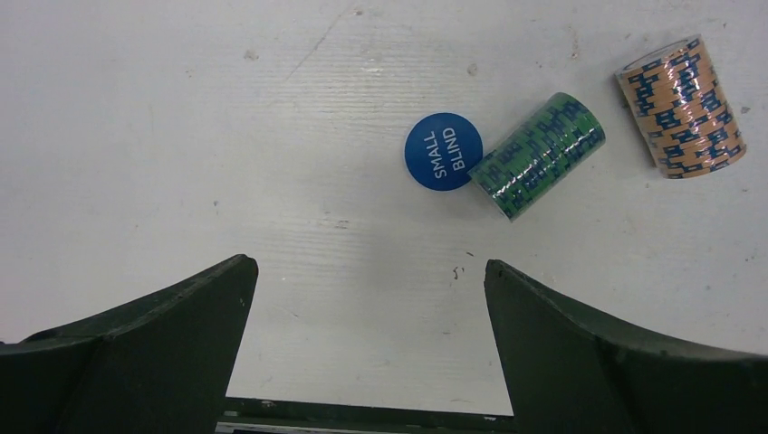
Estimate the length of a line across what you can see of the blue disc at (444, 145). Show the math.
Physical span ≈ 4.9 cm
Edges: (423, 186), (461, 116)
Span in the image = sqrt((461 - 423)^2 + (186 - 116)^2) = 80 px
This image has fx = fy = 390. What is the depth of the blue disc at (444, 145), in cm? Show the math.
Distance from the camera = focal length * physical span / span in the image = 390 * 4.9 / 80 = 23.9 cm
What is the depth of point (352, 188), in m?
0.256
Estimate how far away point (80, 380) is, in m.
0.064
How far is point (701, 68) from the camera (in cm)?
19.5
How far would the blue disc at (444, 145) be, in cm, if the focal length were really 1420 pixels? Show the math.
Distance from the camera = focal length * physical span / span in the image = 1420 * 4.9 / 80 = 87.0 cm
